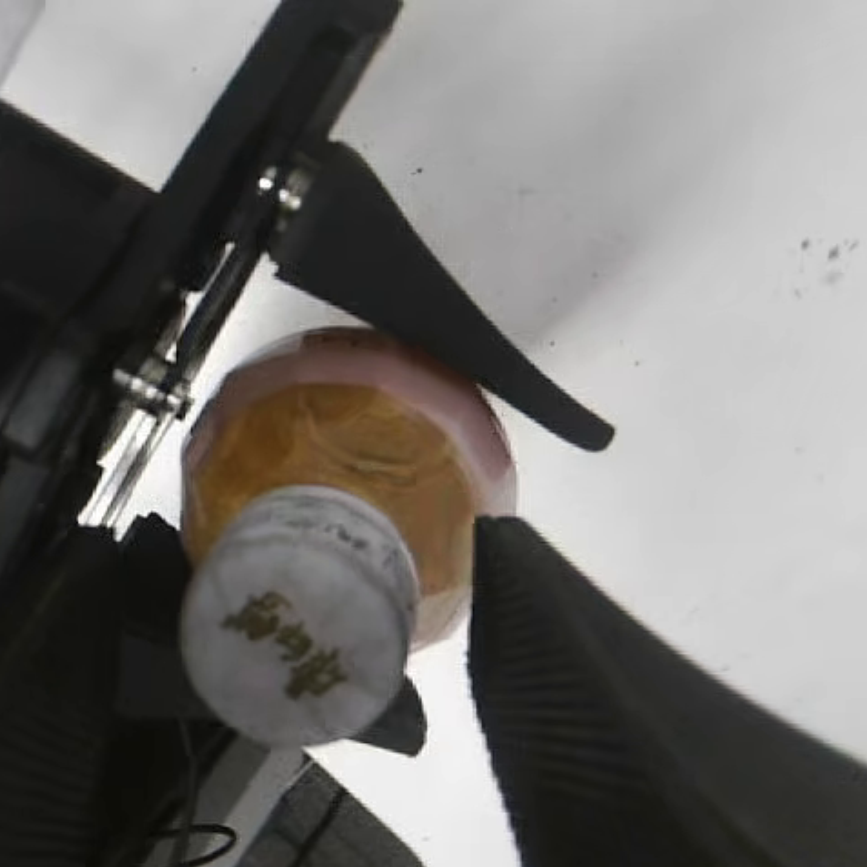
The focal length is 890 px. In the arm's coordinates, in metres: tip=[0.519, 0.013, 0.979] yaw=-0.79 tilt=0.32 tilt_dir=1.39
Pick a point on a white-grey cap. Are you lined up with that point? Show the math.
White-grey cap: pixel (302, 598)
Going straight down, the gripper lands at: (295, 589)
Error right in the image: about 0.004 m
Error up in the image: about 0.005 m
Image right, in the arm's axes = (cos(yaw), sin(yaw)) = (cos(-0.79), sin(-0.79)) = (0.704, -0.710)
Image up, in the arm's axes = (-sin(yaw), cos(yaw)) = (0.710, 0.704)
Move = error right * image right + error up * image up = 0.004 * (0.704, -0.710) + 0.005 * (0.710, 0.704) = (0.006, 0.001) m
New position = tip + move = (0.519, 0.013) + (0.006, 0.001) = (0.525, 0.014) m
Length of the move = sqrt(0.006^2 + 0.001^2) = 0.006 m
Lined up (within 0.02 m)? 0.006 < 0.02, so yes
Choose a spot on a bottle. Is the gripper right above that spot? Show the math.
Bottle: pixel (346, 462)
Going straight down, the gripper lands at: (295, 589)
Error right in the image: about 0.003 m
Error up in the image: about 0.012 m
Image right, in the arm's axes = (cos(yaw), sin(yaw)) = (cos(-0.79), sin(-0.79)) = (0.704, -0.710)
Image up, in the arm's axes = (-sin(yaw), cos(yaw)) = (0.710, 0.704)
Move = error right * image right + error up * image up = 0.003 * (0.704, -0.710) + 0.012 * (0.710, 0.704) = (0.011, 0.006) m
New position = tip + move = (0.519, 0.013) + (0.011, 0.006) = (0.530, 0.019) m
Length of the move = sqrt(0.011^2 + 0.006^2) = 0.013 m
Lined up (within 0.02 m)? 0.013 < 0.02, so yes
